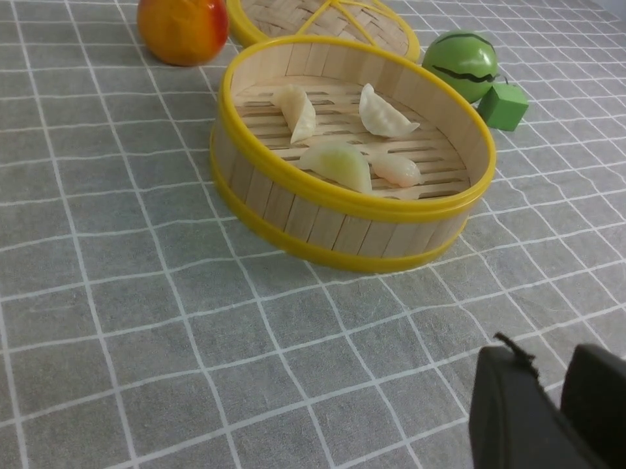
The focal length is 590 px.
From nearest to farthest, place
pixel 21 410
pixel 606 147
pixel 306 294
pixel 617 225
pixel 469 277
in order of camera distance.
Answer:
pixel 21 410, pixel 306 294, pixel 469 277, pixel 617 225, pixel 606 147

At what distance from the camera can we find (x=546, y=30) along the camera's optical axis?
886mm

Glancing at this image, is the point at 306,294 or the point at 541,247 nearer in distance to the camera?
the point at 306,294

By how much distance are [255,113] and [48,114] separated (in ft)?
0.519

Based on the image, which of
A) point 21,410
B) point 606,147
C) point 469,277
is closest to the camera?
point 21,410

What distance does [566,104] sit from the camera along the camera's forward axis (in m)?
0.727

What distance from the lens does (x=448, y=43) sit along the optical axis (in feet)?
1.835

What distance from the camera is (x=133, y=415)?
314mm

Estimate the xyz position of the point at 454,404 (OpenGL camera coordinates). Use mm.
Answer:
(93, -112, -386)

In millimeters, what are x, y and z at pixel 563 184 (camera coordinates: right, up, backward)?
(255, 51, -601)

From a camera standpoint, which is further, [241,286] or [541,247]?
[541,247]

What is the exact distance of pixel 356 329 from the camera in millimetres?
402

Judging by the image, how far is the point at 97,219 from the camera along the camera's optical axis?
397mm

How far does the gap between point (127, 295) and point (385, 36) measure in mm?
400

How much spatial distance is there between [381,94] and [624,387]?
0.469 m

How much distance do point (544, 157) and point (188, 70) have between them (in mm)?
375

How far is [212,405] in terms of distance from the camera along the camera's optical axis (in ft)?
1.086

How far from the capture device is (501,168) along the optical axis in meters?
0.581

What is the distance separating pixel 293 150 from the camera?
0.461 m

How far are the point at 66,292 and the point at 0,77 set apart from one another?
0.716ft

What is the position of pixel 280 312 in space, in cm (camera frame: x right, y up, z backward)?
(-2.1, -5.2, -38.9)

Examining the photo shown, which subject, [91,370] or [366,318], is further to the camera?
[366,318]

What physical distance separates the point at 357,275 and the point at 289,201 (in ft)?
0.269
